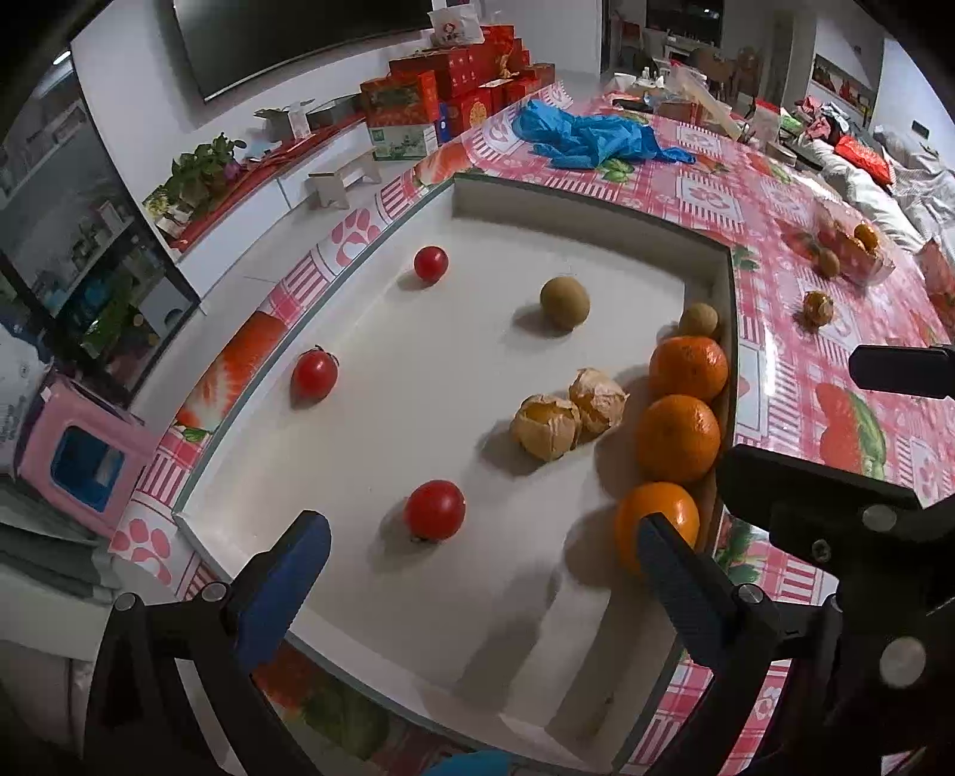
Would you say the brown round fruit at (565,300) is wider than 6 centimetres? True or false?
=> false
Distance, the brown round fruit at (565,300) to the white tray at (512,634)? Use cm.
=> roughly 16.0 centimetres
